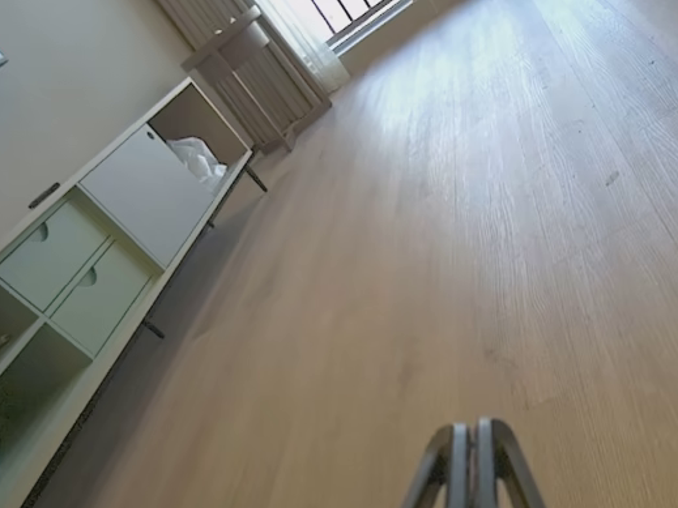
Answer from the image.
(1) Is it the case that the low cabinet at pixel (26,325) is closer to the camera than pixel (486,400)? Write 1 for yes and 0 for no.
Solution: 0
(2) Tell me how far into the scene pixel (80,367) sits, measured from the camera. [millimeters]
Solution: Approximately 1622 mm.
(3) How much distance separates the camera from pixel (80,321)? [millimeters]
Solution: It's roughly 1644 mm from the lens.
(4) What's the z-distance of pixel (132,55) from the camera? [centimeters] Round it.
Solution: Looks like 301 cm.
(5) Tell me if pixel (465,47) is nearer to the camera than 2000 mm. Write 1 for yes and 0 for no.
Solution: 0
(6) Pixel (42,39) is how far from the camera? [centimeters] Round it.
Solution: The depth is 261 cm.
